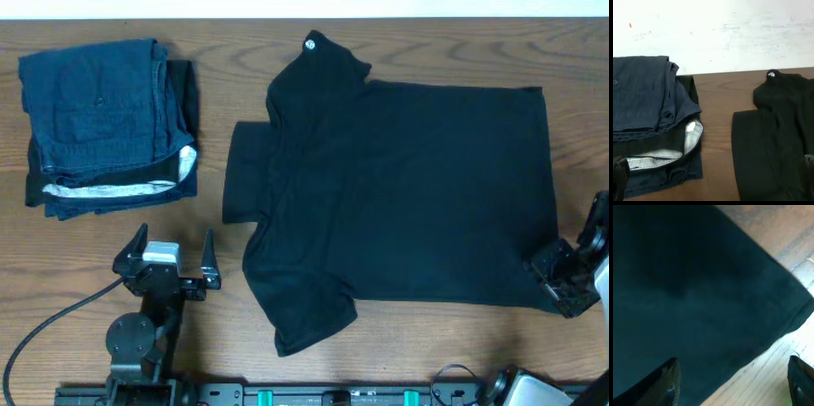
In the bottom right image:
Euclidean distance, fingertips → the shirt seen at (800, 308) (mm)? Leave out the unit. 73
